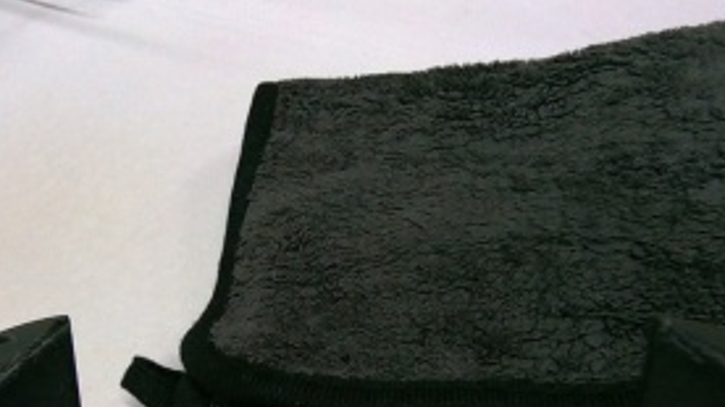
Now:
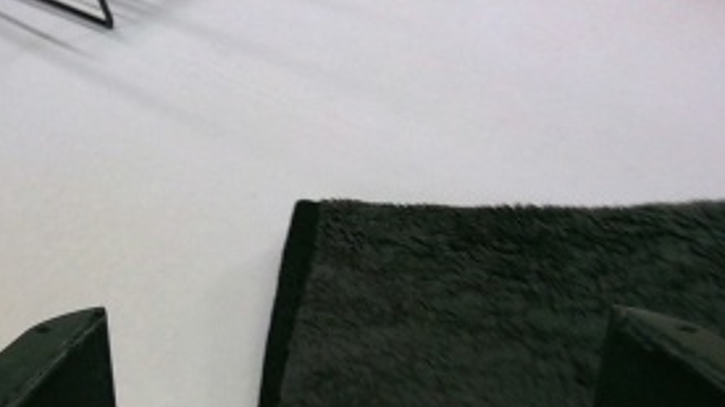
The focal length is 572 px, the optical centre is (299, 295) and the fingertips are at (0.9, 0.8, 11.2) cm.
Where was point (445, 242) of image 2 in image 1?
[394, 99]
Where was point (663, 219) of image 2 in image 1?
[603, 52]
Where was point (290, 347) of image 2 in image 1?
[250, 197]
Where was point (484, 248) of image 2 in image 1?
[430, 98]
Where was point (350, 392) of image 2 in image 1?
[301, 222]
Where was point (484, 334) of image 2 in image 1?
[428, 165]
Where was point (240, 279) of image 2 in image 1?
[217, 167]
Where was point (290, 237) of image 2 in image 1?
[251, 112]
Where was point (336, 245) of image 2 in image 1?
[293, 113]
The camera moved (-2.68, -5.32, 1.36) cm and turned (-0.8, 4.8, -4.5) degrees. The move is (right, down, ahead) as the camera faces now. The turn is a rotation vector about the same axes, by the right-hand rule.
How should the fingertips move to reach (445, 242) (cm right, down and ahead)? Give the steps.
Match in image 1: (394, 99)
Lens distortion: small
Without the rotation = (394, 99) rotated by (0.8, -4.8, 4.5) degrees = (361, 98)
Parallax in y = 98 − 242 = -144 px
Pixels from centre = 98 − 295 = -197 px
Depth = (focal length × move down − pixels from centre × move ahead) ÷ parallax = (572 × (-5.32) − (-197) × 1.36) ÷ (-144) = (-3043.04 − (-267.92)) ÷ (-144) = -2775.12 ÷ (-144) = 19.3 cm
Right of the camera = (x − centre x) × depth ÷ focal length = (445 − 299) × 19.3 ÷ 572 = 4.9 cm
Down from the camera = (y − centre y) × depth ÷ focal length = (242 − 295) × 19.3 ÷ 572 = -1.8 cm
From the fingertips = (right, down, depth) − fingertips = (4.9, -1.8, 19.3) − (0.9, 0.8, 11.2) = (4.0, -2.6, 8.1) cm
Between the fingers? no
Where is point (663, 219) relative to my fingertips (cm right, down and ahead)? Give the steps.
Match in image 1: (603, 52)
Lens distortion: small
Without the rotation = (603, 52) rotated by (0.8, -4.8, 4.5) degrees = (563, 75)
Parallax in y = 75 − 219 = -144 px
Pixels from centre = 75 − 295 = -220 px
Depth = (focal length × move down − pixels from centre × move ahead) ÷ parallax = (572 × (-5.32) − (-220) × 1.36) ÷ (-144) = (-3043.04 − (-299.2)) ÷ (-144) = -2743.84 ÷ (-144) = 19.1 cm
Right of the camera = (x − centre x) × depth ÷ focal length = (663 − 299) × 19.1 ÷ 572 = 12.2 cm
Down from the camera = (y − centre y) × depth ÷ focal length = (219 − 295) × 19.1 ÷ 572 = -2.5 cm
From the fingertips = (right, down, depth) − fingertips = (12.2, -2.5, 19.1) − (0.9, 0.8, 11.2) = (11.3, -3.3, 7.9) cm
Between the fingers? no
